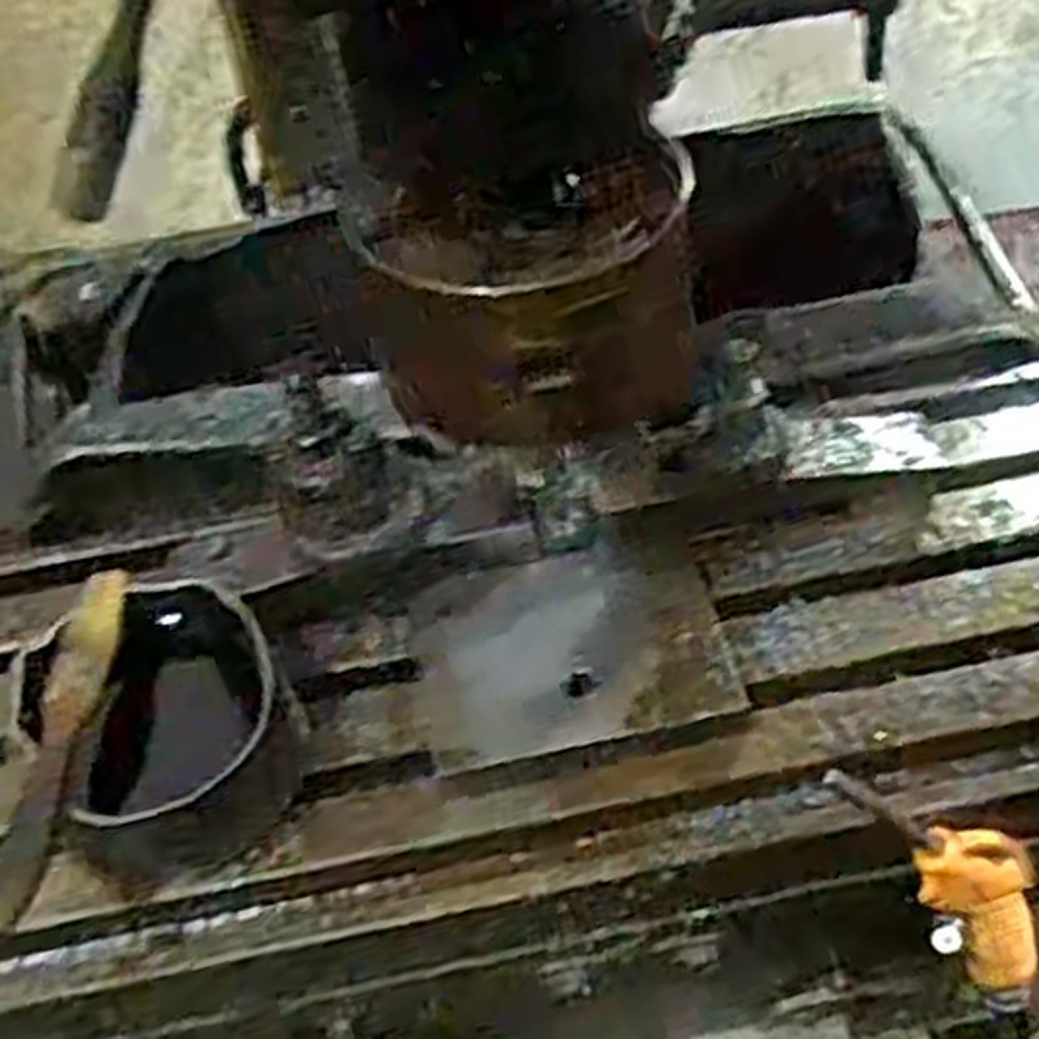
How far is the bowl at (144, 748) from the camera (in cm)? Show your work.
Edge pixels: (150, 582), (150, 880)
Actual size ≈ 12.1 cm
Size in the image = 880 − 582 = 298 px
Focal length ≈ 1290 px
Depth = focal length × actual size ÷ size in the image = 1290 × 12.1 ÷ 298 = 52.4 cm
